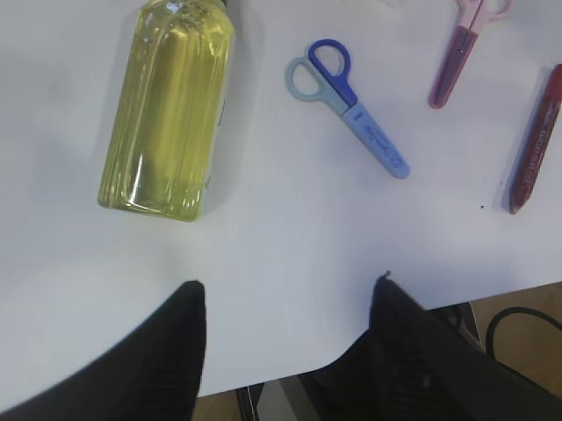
**Question:** what is distance of the blue scissors to the camera
In cm, please. No need to be exact. Just the number.
**Answer:** 32

**Question:** Q: in the end effector's frame, how should the end effector translate to align with the bottle in cm? No need to be exact. Just the number. Count left and up as positive.
**Answer:** 7, 3

**Question:** What's the approach distance from the fingertips to the bottle in cm? No need to be exact. Just the number.
**Answer:** 16

**Question:** am I lined up on the blue scissors to within 2.3 cm
**Answer:** No

